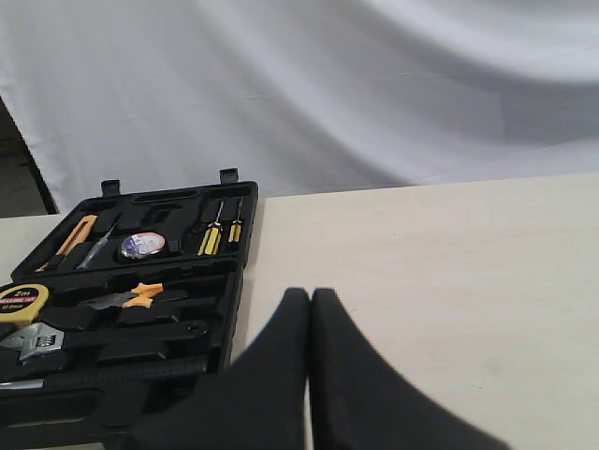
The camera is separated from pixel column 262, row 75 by 90 centimetres.
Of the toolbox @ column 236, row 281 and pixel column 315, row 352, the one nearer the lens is pixel column 315, row 352.
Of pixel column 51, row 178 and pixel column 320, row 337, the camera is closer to pixel column 320, row 337.
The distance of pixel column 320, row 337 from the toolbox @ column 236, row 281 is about 40 centimetres.
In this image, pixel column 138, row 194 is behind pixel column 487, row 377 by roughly 37 centimetres.
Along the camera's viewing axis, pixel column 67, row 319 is 45 centimetres out.
